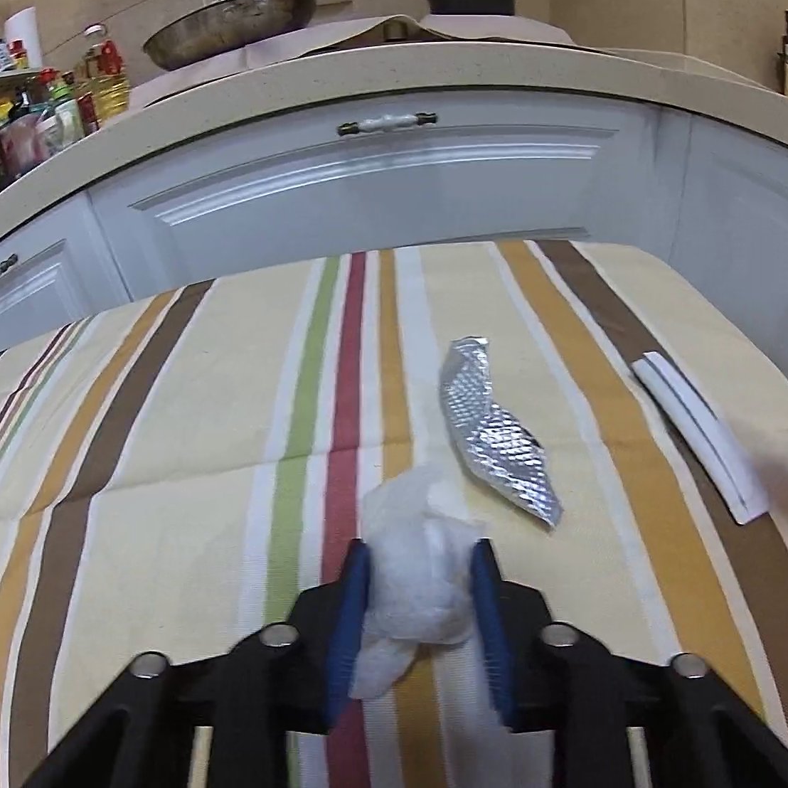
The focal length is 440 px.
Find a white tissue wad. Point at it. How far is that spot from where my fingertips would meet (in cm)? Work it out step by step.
Where the fingertips would meet: at (421, 560), depth ≈ 13.1 cm
White tissue wad: at (417, 577), depth ≈ 10.8 cm
Forward = object depth - fingertip depth = 10.8 - 13.1 = -2.3 cm
Right of the fingertips ≈ -0.1 cm
Down from the fingertips ≈ -0.1 cm
Total distance = sqrt(forward^2 + right^2 + down^2) = sqrt((-2.3)^2 + (-0.1)^2 + (-0.1)^2) = 2.3 cm
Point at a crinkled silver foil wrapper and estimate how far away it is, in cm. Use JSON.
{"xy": [496, 438], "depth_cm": 15.4}
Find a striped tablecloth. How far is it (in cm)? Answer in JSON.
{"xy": [136, 449], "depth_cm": 18.6}
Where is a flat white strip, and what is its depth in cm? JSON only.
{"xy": [702, 438], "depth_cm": 15.3}
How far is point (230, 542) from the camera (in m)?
0.15
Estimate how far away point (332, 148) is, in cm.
42.9
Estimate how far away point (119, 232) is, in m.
0.42
